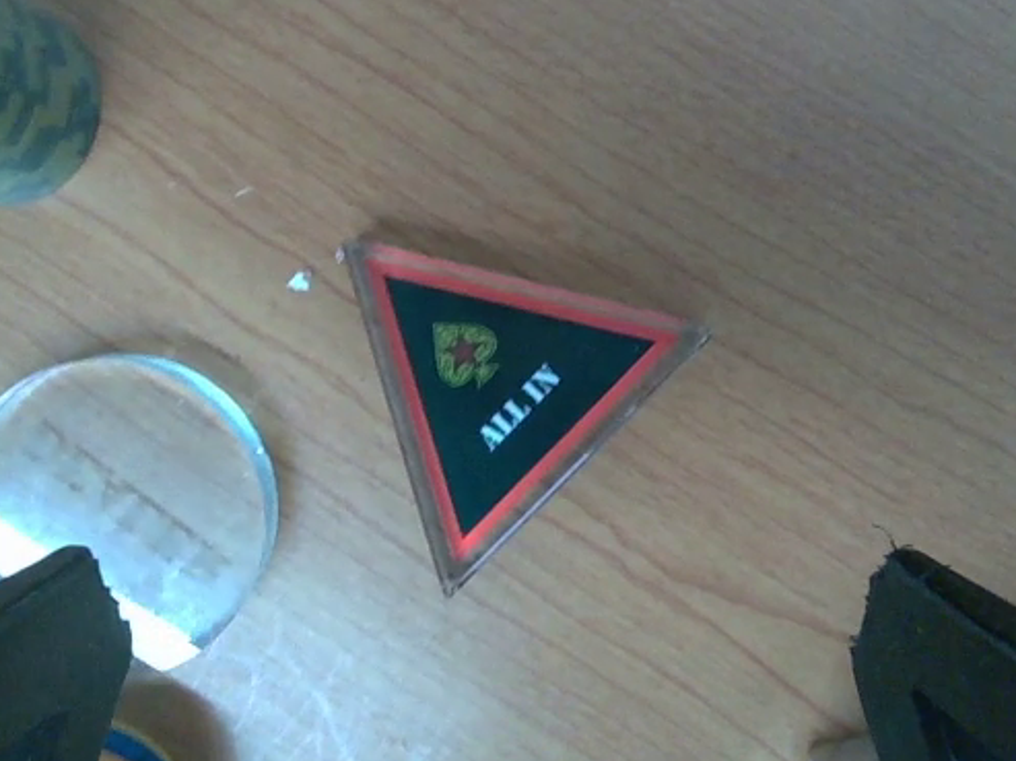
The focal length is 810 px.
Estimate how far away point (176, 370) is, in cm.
15.8
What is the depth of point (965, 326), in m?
0.154
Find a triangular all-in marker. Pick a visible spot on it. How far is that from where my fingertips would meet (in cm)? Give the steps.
Where the fingertips would meet: at (486, 590), depth ≈ 9.5 cm
Triangular all-in marker: at (510, 376), depth ≈ 15.3 cm
Forward = object depth - fingertip depth = 15.3 - 9.5 = 5.8 cm
Right of the fingertips ≈ 0.5 cm
Down from the fingertips ≈ -2.0 cm
Total distance = √(forward² + right² + down²) = √(5.8² + 0.5² + (-2.0)²) = 6.2 cm
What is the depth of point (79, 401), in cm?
15.7
